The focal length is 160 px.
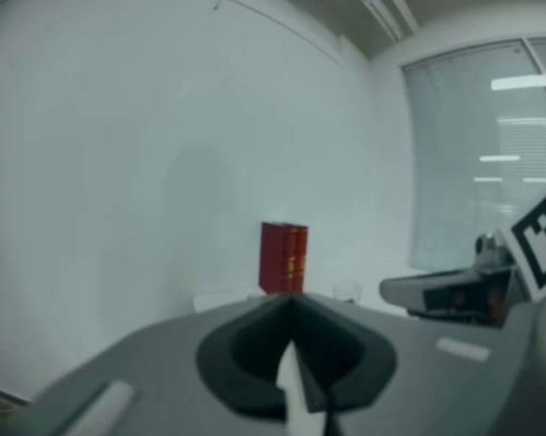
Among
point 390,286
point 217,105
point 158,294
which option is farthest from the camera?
point 217,105

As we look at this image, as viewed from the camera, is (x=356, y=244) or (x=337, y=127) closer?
(x=337, y=127)

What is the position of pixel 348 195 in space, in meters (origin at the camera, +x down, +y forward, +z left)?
(-0.138, 0.923, -0.452)

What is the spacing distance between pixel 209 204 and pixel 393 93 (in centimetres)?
156.4

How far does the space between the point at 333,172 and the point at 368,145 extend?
48.1 cm

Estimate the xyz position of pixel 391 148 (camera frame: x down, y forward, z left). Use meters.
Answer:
(-0.528, 0.999, -0.879)

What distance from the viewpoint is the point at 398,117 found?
922 millimetres

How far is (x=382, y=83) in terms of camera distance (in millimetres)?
987

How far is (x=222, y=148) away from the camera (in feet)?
1.812

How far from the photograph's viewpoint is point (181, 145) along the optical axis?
19.02 inches

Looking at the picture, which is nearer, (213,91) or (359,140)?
(213,91)

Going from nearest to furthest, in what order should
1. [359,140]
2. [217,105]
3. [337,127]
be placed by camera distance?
[217,105] < [337,127] < [359,140]

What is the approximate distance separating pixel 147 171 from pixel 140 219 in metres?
0.148

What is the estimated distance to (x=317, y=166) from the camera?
0.782 m

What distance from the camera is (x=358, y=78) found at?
95.2 centimetres

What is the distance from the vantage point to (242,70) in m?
0.545

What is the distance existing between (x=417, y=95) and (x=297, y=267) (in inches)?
57.76

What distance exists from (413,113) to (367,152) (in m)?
0.492

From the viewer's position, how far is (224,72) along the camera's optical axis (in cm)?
51.3

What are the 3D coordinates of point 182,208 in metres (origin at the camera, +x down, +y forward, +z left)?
(-0.030, 0.505, 0.294)

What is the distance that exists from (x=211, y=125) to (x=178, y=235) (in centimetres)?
39.3

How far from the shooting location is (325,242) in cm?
85.2

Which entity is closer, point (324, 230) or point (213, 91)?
point (213, 91)
